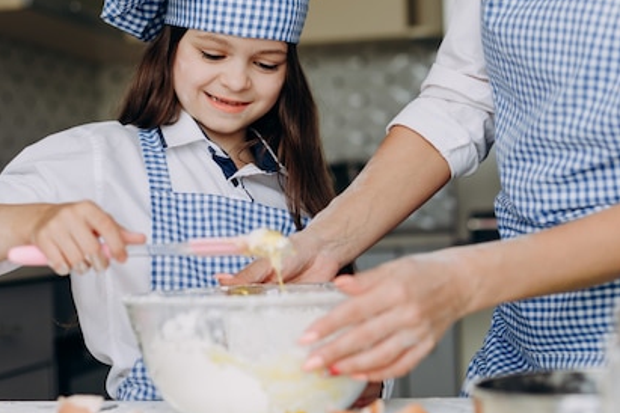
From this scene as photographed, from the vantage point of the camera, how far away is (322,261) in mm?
1255

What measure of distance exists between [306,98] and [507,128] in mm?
506

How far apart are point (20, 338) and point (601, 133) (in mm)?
1557

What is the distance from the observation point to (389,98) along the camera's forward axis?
3.73m

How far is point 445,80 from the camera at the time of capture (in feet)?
4.51

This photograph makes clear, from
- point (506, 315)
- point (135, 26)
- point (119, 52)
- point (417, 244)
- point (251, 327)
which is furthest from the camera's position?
point (119, 52)

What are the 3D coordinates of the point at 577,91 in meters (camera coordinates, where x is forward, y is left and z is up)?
(1.12, -0.29, 0.12)

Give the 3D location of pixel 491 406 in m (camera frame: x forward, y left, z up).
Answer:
(0.77, -0.13, -0.15)

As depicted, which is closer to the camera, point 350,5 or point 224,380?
point 224,380

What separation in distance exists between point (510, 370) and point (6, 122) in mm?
2310

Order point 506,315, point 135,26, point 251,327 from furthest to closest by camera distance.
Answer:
point 135,26, point 506,315, point 251,327

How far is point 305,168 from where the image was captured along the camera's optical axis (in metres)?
1.65

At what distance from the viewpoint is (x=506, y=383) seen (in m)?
0.84

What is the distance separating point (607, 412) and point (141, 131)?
1.00 meters

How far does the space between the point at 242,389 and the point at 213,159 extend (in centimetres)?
72

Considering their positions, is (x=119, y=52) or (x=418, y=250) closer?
(x=418, y=250)

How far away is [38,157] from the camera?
142cm

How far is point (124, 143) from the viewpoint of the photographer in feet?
5.00

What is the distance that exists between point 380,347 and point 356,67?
294cm

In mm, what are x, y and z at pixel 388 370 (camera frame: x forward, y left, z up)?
(920, -69, -145)

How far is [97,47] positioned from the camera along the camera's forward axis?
3504 millimetres

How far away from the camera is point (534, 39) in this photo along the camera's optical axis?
3.78ft

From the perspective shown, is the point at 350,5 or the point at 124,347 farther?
the point at 350,5
